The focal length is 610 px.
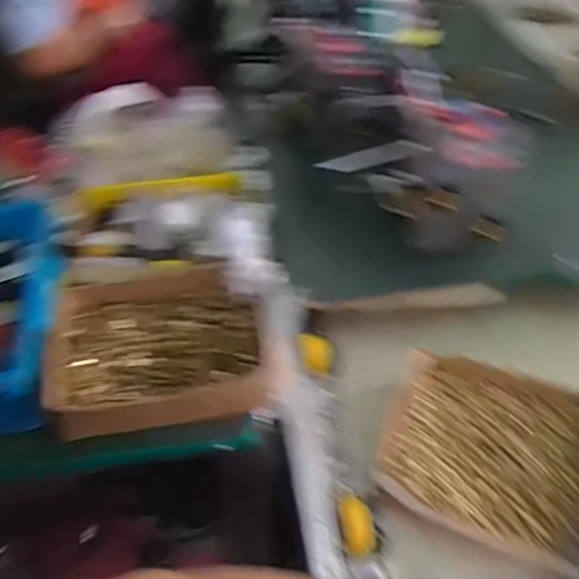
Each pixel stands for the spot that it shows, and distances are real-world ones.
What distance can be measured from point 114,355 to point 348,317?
0.906 ft

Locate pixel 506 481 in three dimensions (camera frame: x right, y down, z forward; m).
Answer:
(0.221, 0.196, 0.623)

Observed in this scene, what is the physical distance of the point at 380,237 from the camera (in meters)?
0.802

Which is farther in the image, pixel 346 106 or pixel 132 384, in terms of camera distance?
pixel 346 106

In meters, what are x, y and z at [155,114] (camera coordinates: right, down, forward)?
(-0.210, -0.276, 0.959)

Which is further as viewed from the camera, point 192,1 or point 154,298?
point 192,1

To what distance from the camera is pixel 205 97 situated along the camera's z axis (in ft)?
3.033

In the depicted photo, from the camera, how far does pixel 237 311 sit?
0.669 meters

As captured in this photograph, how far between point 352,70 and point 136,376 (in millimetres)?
570

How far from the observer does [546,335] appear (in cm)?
76.5

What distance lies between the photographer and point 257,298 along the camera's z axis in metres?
0.668

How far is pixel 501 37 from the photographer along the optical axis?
3.755ft

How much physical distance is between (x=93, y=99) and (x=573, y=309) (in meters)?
0.776

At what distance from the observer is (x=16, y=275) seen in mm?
700

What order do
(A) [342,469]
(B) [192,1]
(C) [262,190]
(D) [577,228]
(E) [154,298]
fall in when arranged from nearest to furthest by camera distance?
(A) [342,469] < (E) [154,298] < (D) [577,228] < (C) [262,190] < (B) [192,1]

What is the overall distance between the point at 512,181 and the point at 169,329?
437 millimetres

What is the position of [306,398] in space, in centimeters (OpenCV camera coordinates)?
(1.8, 11.5, 64.8)

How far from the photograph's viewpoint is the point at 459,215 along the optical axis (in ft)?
2.458

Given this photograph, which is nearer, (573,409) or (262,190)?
(573,409)

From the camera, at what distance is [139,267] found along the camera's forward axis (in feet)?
2.293

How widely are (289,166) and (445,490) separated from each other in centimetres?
58.3

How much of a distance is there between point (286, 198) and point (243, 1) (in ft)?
1.824

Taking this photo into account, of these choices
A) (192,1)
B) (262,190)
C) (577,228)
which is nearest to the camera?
(577,228)
